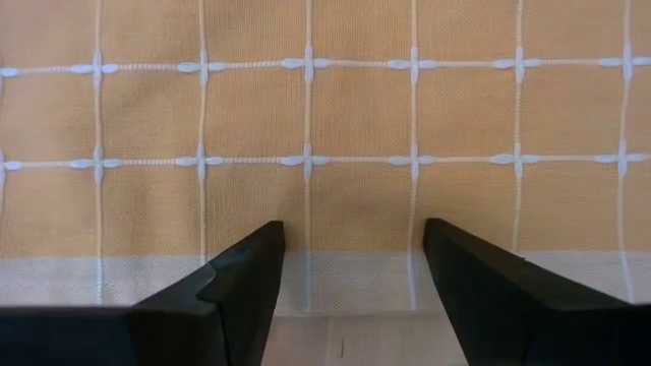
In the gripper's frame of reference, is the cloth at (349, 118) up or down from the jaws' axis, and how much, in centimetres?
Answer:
up by 3.8
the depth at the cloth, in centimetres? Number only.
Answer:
10.5
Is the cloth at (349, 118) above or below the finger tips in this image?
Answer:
above
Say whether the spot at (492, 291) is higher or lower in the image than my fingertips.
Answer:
lower
